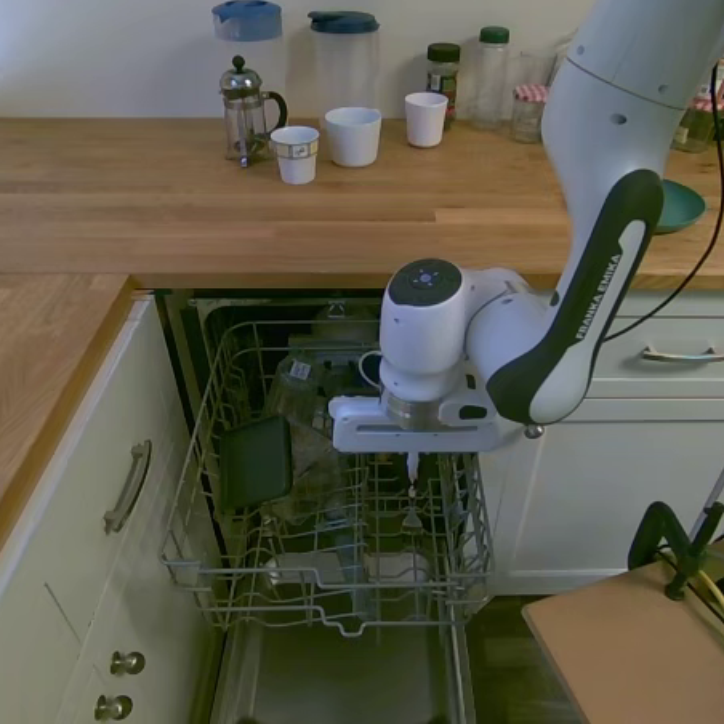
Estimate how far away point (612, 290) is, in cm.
52.1
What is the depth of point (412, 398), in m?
0.667
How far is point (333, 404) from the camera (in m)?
0.729
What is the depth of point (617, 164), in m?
0.485
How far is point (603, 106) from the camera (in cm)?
47.5
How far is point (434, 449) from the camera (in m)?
0.759
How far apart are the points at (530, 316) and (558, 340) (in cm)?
8.2
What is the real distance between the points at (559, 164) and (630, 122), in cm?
5.9
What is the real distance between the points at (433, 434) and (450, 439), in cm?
2.3
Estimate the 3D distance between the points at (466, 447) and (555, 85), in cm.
41.5
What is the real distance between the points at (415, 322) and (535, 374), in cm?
12.0
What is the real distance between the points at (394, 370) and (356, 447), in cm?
14.7
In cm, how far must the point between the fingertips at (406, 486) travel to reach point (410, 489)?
1.5
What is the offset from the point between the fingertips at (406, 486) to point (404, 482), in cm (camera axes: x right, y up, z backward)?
-0.4, 1.0, 2.4
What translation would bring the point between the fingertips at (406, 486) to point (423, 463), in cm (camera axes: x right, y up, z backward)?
1.8, 4.0, 5.1
